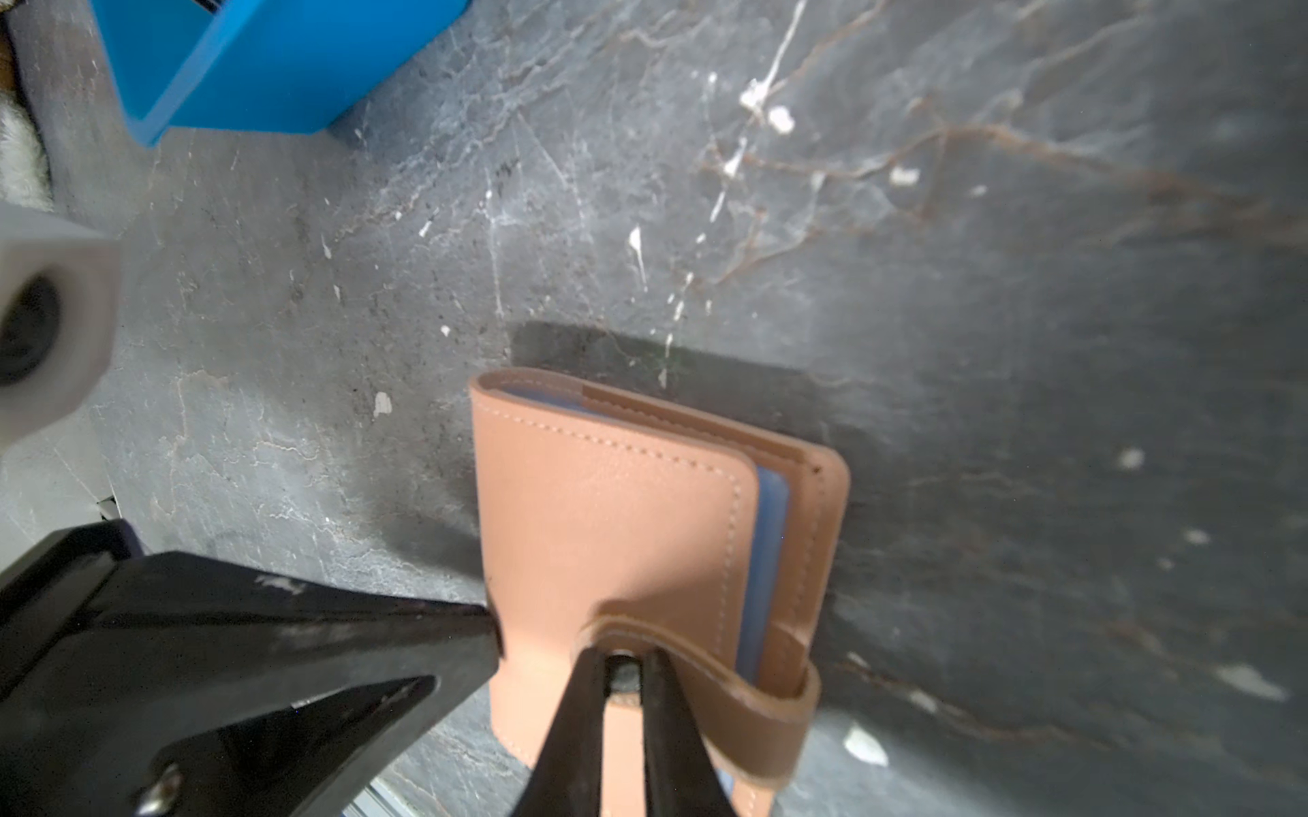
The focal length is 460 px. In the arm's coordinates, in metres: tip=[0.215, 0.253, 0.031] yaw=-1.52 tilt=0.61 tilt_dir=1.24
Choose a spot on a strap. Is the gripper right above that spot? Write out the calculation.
Strap: pixel (772, 713)
Spot straight below the gripper: (621, 671)
Gap right in the picture ≈ 0.029 m
Gap up in the picture ≈ 0.003 m
Picture right, in the arm's axes = (cos(yaw), sin(yaw)) = (cos(-1.52), sin(-1.52)) = (0.051, -0.999)
Picture up, in the arm's axes = (-sin(yaw), cos(yaw)) = (0.999, 0.051)
Move = gap right × picture right + gap up × picture up = 0.029 × (0.051, -0.999) + 0.003 × (0.999, 0.051) = (0.004, -0.029) m
Goal = tip + move = (0.215, 0.253) + (0.004, -0.029) = (0.219, 0.224) m
Distance to move = √(0.004² + (-0.029)²) = 0.029 m
Lined up (within 0.02 m)? 0.029 ≥ 0.02, so no
